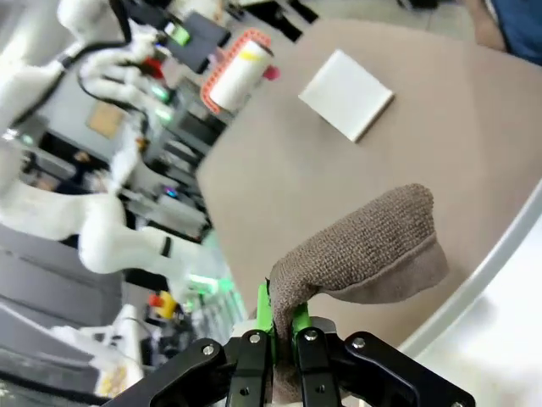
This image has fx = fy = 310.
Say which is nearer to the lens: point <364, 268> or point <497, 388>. Point <364, 268>.
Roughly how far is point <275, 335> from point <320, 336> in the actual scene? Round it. About 2 centimetres.
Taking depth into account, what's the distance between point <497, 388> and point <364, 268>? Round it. About 25 centimetres.
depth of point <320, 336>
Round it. About 10 centimetres.
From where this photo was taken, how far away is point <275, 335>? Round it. About 11 centimetres.
